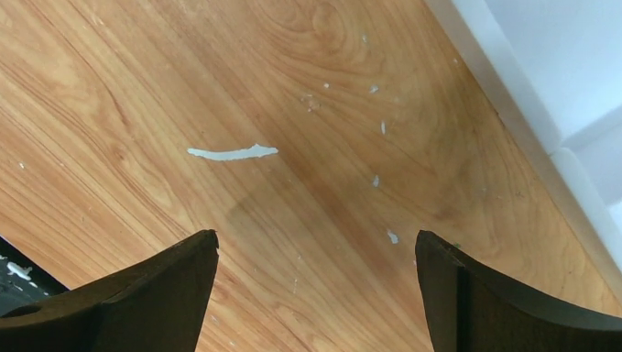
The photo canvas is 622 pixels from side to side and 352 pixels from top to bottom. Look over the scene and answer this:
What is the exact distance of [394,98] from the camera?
136 mm

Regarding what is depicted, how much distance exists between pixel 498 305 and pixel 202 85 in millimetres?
114

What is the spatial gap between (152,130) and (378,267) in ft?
0.344

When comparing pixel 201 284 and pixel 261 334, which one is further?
pixel 261 334

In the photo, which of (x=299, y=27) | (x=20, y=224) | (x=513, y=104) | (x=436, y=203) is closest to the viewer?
(x=513, y=104)

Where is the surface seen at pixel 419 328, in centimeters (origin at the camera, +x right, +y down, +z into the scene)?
(5.0, 7.1, 17.8)

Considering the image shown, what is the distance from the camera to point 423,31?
0.413ft

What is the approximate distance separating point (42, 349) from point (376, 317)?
0.141m

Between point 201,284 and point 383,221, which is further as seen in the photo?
point 383,221

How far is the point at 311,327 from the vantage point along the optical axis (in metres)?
0.183

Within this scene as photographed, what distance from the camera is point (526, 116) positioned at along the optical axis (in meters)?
0.093

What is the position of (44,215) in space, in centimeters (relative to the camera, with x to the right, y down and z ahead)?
(-11.2, 1.7, 17.0)

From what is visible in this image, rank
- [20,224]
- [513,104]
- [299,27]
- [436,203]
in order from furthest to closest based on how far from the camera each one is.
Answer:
[20,224] > [436,203] > [299,27] > [513,104]

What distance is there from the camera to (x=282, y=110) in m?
0.141

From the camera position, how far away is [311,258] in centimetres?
16.7

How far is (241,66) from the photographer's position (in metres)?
0.136

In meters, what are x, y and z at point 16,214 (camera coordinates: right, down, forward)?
(-0.125, 0.017, 0.171)

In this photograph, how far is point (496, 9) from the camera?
4.65 inches

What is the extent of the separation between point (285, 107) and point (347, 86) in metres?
0.023

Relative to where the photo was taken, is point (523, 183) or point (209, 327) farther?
point (209, 327)

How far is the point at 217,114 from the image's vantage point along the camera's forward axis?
0.473 ft

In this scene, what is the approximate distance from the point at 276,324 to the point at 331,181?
0.079m

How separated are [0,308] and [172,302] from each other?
14.5 cm
